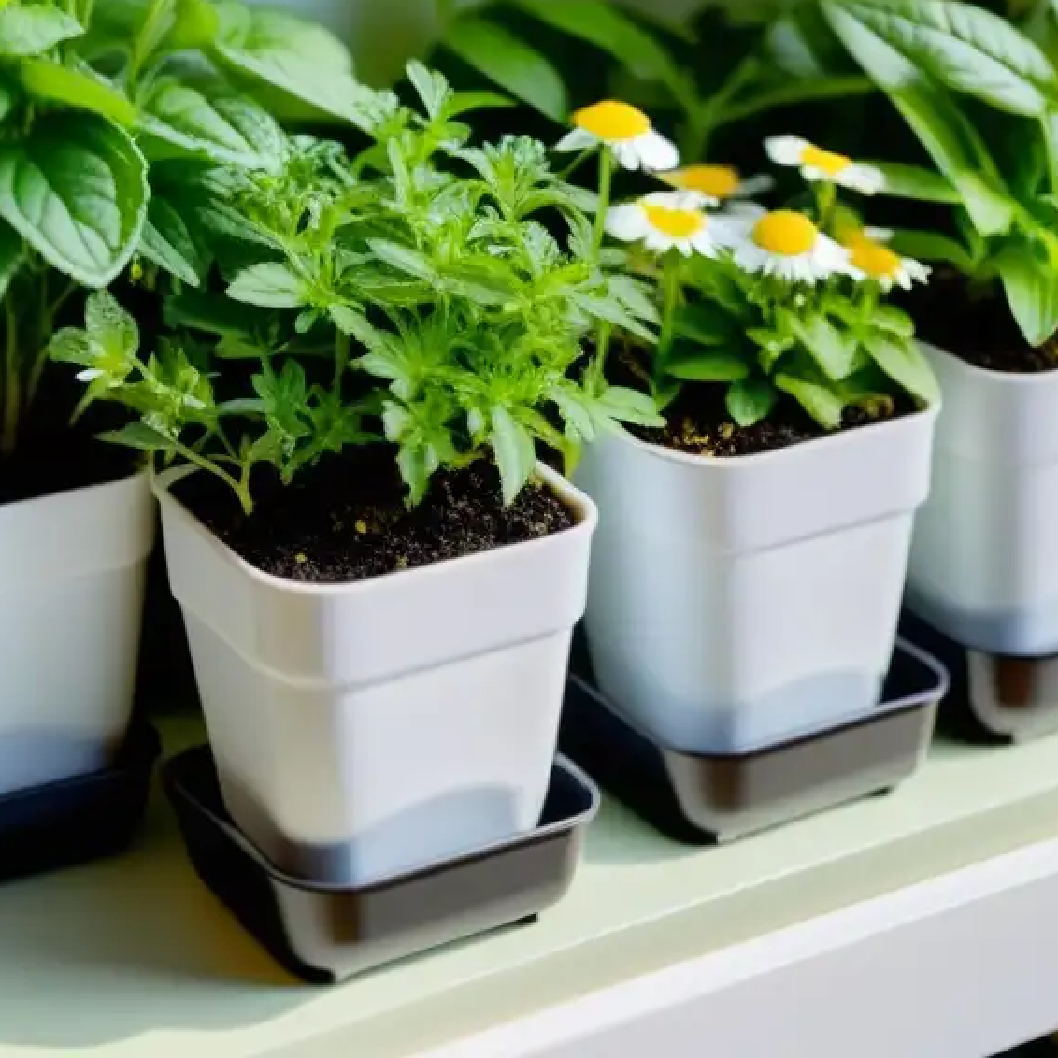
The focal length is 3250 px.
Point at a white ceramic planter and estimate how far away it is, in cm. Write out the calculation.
Location: (380, 692)
Endpoints: (204, 705), (563, 677)
Size in the image = √((563 − 204)² + (705 − 677)²) = 360 px
Real size ≈ 8.7 cm
Distance = focal length × real size / size in the image = 3250 × 8.7 / 360 = 78.5 cm
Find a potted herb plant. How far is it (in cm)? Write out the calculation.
Location: (380, 481)
Endpoints: (357, 883), (414, 68)
Size in the image = √((414 − 357)² + (883 − 68)²) = 817 px
Real size ≈ 19.9 cm
Distance = focal length × real size / size in the image = 3250 × 19.9 / 817 = 79.2 cm
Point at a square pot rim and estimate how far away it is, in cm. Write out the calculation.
Location: (391, 576)
Endpoints: (161, 503), (595, 529)
Size in the image = √((595 − 161)² + (529 − 503)²) = 435 px
Real size ≈ 10.7 cm
Distance = focal length × real size / size in the image = 3250 × 10.7 / 435 = 79.9 cm
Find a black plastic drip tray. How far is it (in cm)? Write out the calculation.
Location: (389, 901)
Endpoints: (199, 875), (572, 879)
Size in the image = √((572 − 199)² + (879 − 875)²) = 373 px
Real size ≈ 9.3 cm
Distance = focal length × real size / size in the image = 3250 × 9.3 / 373 = 81.0 cm
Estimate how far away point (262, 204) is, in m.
0.79
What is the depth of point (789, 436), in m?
0.84
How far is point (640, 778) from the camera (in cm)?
86.9
